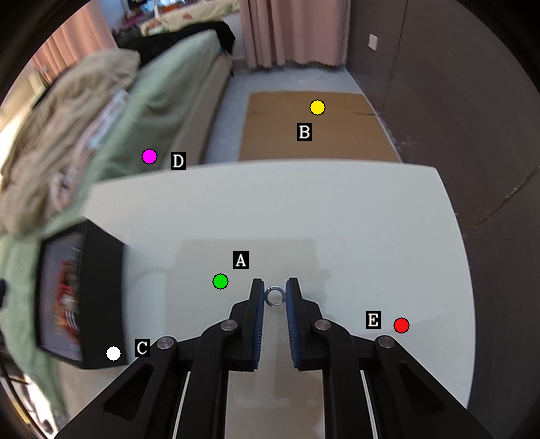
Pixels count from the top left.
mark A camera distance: 5.8 inches
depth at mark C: 4.2 inches
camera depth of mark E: 4.7 inches
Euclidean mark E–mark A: 5.5 inches
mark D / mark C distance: 15.8 inches
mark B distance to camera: 35.6 inches
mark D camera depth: 14.8 inches
